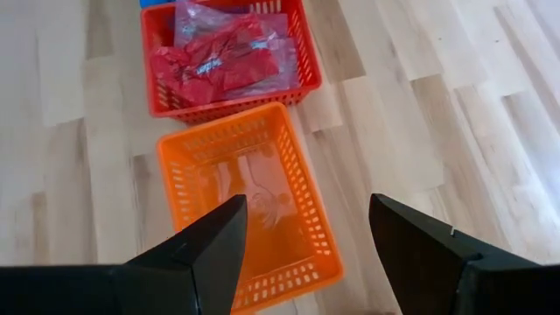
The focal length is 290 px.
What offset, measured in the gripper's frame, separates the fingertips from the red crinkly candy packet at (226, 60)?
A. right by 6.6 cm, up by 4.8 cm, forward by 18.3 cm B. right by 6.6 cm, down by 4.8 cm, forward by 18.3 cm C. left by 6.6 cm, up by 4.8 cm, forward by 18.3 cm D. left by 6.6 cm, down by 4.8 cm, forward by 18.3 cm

C. left by 6.6 cm, up by 4.8 cm, forward by 18.3 cm

